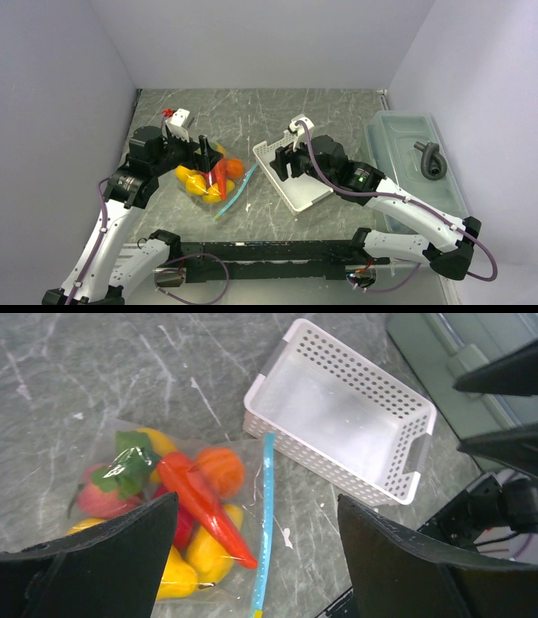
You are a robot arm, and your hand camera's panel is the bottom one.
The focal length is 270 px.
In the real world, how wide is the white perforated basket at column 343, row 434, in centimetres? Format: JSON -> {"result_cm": 29.8}
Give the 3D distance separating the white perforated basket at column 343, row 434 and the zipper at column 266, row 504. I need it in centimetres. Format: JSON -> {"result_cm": 22.1}
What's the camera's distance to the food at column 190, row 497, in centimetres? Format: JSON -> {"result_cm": 32.0}
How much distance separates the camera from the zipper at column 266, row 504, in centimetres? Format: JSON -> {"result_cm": 38.5}
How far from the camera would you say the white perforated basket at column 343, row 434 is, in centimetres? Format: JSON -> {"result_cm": 51.2}
